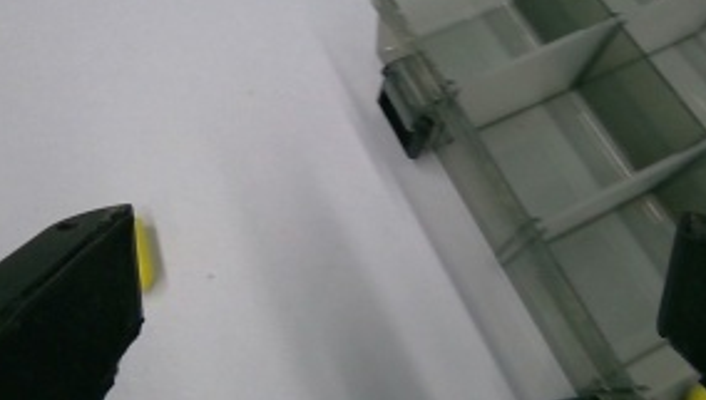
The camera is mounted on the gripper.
Length of the straight line joining the spot at pixel (692, 157) and the compartment box located at (617, 135) in inches?
=> 1.4
Estimate the distance from the camera to the compartment box located at (617, 135). (in inches)
=> 7.8
camera to the spot at pixel (669, 209) longer than camera to the spot at pixel (692, 157)?
=> Yep
Give me the depth of the spot at pixel (570, 299). (in inches)
=> 5.7
The spot at pixel (669, 209) is how far from the spot at pixel (577, 177) in inches?
=> 1.3
Tell me which of the spot at pixel (80, 249) and the spot at pixel (577, 177) is more distant from the lens.
=> spot at pixel (577, 177)
I want to know how far the spot at pixel (279, 252) is from the camera. (in inches)
=> 7.4
How far off is the spot at pixel (53, 182) from whoever took this picture in inches?
=> 7.8
